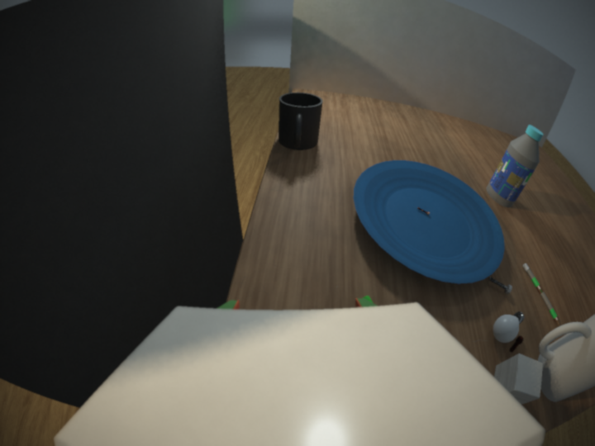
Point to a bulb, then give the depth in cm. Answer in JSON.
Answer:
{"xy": [507, 327], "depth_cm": 20.1}

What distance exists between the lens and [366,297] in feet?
0.81

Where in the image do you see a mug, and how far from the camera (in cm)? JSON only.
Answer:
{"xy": [563, 358], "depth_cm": 15.3}

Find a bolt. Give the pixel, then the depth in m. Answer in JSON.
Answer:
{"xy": [516, 343], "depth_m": 0.205}

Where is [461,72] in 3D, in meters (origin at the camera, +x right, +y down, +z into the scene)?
(0.443, -0.408, 0.551)

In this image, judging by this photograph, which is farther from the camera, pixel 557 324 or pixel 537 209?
pixel 537 209

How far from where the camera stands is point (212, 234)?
2.481 feet

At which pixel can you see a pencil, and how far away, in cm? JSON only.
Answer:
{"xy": [541, 294], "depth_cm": 25.0}

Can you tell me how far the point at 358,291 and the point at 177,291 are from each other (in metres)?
0.43

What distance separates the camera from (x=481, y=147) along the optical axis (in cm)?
53.0

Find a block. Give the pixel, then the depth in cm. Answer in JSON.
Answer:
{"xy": [521, 377], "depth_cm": 15.3}

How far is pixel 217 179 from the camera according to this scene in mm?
745

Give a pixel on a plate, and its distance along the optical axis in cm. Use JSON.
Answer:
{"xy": [438, 236], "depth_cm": 31.4}

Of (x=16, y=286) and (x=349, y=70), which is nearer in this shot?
(x=16, y=286)

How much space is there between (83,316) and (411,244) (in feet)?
1.37

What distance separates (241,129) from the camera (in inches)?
92.35

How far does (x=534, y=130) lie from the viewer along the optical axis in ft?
0.94

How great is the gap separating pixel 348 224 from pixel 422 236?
9.7 cm

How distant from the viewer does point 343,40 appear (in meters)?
0.55

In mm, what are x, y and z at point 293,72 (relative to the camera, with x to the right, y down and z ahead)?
(-10, -394, 627)

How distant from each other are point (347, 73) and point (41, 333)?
779 millimetres

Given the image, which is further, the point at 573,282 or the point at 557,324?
the point at 573,282

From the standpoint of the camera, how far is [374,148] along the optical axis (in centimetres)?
46.0
